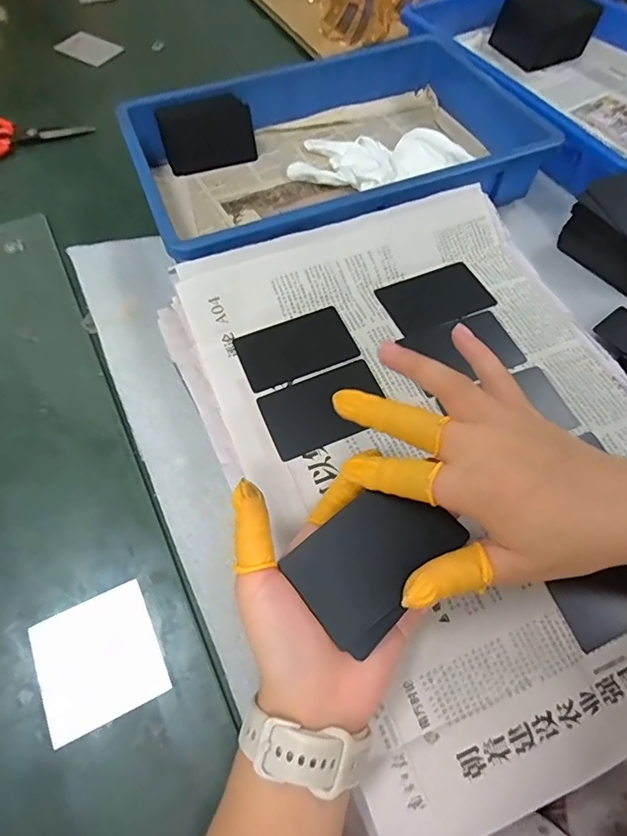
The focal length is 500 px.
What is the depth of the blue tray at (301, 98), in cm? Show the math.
Edge pixels: (146, 202), (556, 129)
Physical size ≈ 41.9 cm
Size in the image = √((556 - 146)² + (202 - 129)²) = 416 px
Depth = focal length · physical size / size in the image = 500 · 41.9 / 416 = 50.4 cm
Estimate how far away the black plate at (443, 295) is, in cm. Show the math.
Edge pixels: (388, 315), (480, 282)
Physical size ≈ 7.9 cm
Size in the image = √((480 - 388)² + (315 - 282)²) = 98 px
Depth = focal length · physical size / size in the image = 500 · 7.9 / 98 = 40.3 cm
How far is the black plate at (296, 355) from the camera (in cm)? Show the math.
Edge pixels: (242, 368), (347, 330)
Physical size ≈ 8.5 cm
Size in the image = √((347 - 242)² + (368 - 330)²) = 112 px
Depth = focal length · physical size / size in the image = 500 · 8.5 / 112 = 37.9 cm
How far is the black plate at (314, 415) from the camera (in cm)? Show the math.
Edge pixels: (268, 432), (380, 387)
Physical size ≈ 8.5 cm
Size in the image = √((380 - 268)² + (432 - 387)²) = 121 px
Depth = focal length · physical size / size in the image = 500 · 8.5 / 121 = 35.1 cm
